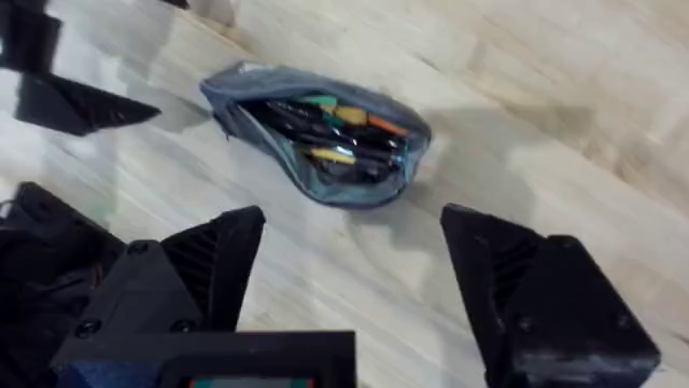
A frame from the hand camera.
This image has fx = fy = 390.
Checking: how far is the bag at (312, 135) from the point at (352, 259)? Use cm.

Roughly 15.1 cm.

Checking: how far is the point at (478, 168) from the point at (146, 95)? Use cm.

Roughly 39.1 cm.

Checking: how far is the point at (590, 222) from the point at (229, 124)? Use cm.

Roughly 38.1 cm.

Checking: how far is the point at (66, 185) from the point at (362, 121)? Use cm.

Roughly 39.7 cm.

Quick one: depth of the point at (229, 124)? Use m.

Roughly 0.393 m.

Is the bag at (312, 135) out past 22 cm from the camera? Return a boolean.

True

